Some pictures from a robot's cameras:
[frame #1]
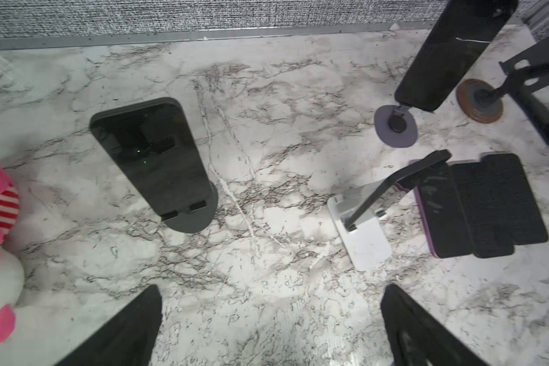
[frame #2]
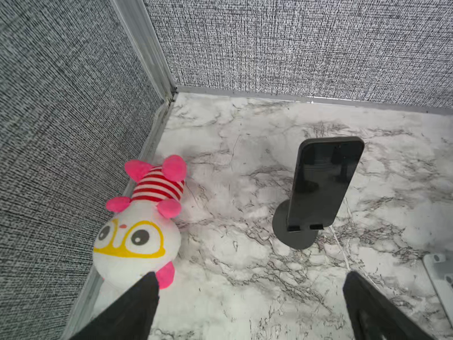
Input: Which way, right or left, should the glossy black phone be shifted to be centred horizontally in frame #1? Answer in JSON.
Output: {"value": "right"}
